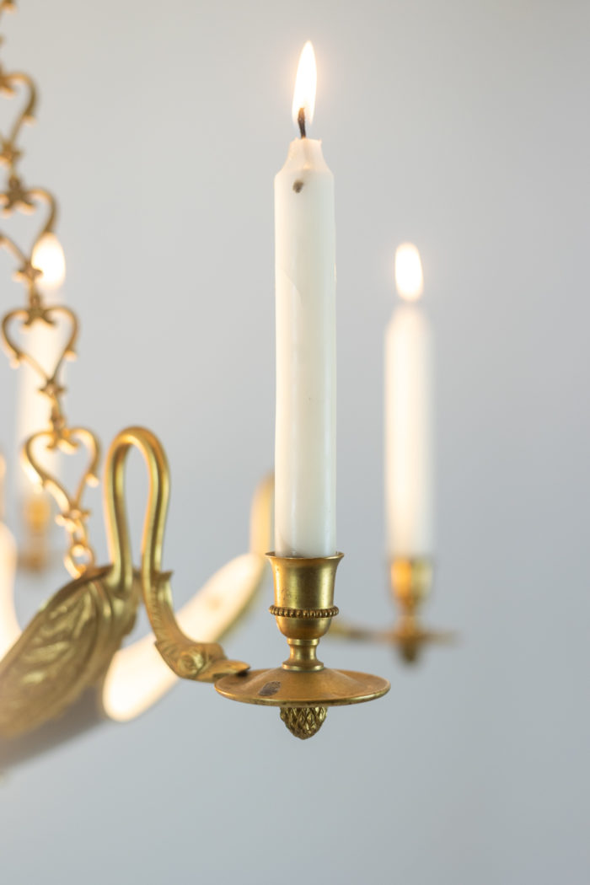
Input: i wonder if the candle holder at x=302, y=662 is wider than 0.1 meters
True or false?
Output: False.
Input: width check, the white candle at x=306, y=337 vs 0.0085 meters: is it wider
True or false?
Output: True.
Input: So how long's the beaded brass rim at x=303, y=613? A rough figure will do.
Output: 0.02 meters.
